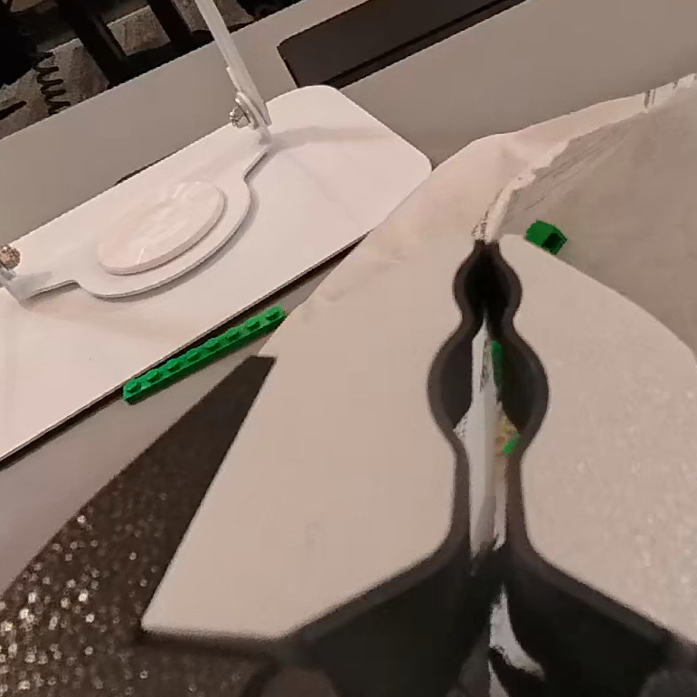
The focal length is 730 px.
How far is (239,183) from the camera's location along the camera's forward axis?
1.178 feet

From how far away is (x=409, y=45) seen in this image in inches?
16.52

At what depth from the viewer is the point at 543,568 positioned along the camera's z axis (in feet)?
0.227

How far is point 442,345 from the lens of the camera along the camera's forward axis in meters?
0.098

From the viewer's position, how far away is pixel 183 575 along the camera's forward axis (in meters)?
0.074
